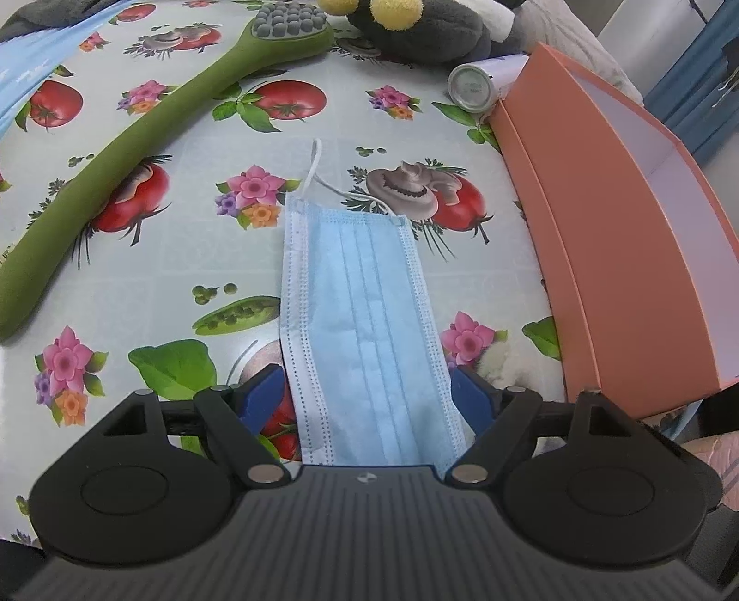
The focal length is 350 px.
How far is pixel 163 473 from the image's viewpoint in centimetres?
5.1

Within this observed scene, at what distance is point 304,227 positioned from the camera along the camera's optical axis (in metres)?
0.23

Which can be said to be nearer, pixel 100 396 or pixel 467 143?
pixel 100 396

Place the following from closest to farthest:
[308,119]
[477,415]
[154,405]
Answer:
[154,405] < [477,415] < [308,119]

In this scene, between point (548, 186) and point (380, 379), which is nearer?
point (380, 379)

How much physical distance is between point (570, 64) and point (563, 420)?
37.0 centimetres

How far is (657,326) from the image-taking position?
0.502ft

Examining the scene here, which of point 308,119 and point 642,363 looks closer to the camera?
point 642,363

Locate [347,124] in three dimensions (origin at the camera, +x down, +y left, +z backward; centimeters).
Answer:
(-15.1, 1.9, -28.6)

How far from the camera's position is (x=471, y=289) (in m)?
0.24

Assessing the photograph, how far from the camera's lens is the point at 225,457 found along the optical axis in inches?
2.55

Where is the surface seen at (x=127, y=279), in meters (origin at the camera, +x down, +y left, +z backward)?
(-0.008, 0.150, -0.177)

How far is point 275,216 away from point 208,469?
19.4 cm

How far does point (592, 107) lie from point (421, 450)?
27.5 cm

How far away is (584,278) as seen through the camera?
0.724 ft

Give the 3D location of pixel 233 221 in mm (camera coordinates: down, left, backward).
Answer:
(-47, 90, -216)

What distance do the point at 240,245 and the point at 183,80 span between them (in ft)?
0.72

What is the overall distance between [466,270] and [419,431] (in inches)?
4.76

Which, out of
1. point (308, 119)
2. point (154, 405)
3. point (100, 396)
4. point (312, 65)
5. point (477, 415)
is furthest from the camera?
point (312, 65)

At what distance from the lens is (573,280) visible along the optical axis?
0.750 feet

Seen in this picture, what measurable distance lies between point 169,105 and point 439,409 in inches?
11.85

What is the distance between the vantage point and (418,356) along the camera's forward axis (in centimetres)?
20.8

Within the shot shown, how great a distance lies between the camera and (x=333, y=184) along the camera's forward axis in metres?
0.25
